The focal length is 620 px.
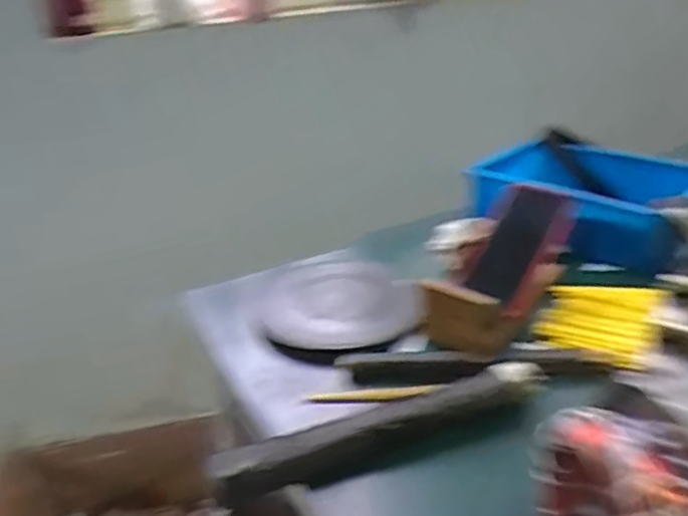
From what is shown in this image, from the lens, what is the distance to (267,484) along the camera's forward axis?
0.486m

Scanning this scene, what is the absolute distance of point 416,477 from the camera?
19.67 inches

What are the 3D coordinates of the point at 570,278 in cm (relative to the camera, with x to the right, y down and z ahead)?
(28.3, 2.6, 77.8)

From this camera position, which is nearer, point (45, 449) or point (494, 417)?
point (494, 417)

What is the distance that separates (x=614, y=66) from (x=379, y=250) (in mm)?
1268

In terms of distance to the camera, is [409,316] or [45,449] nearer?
[409,316]

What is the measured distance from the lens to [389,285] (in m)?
0.756

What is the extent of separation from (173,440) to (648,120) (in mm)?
1634

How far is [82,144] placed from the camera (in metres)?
0.914

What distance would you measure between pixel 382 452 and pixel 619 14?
5.115 ft

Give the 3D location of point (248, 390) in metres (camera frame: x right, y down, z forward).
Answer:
(-0.094, 0.130, 0.616)

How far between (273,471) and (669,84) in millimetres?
1803

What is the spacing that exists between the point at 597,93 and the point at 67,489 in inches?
64.71

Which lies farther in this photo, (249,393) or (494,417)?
(249,393)

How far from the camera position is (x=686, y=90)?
184.5cm

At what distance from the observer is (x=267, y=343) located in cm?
64.7

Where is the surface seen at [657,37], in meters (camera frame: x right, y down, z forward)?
(0.868, -0.610, 1.729)

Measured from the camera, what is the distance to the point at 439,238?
84.8 centimetres

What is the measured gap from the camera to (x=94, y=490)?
1.051m

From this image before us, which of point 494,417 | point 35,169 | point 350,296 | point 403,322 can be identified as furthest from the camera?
point 35,169

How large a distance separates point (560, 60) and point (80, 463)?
4.895ft

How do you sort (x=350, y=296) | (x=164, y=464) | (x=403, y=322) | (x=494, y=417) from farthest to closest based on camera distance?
(x=164, y=464), (x=350, y=296), (x=403, y=322), (x=494, y=417)

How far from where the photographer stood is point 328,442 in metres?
0.511
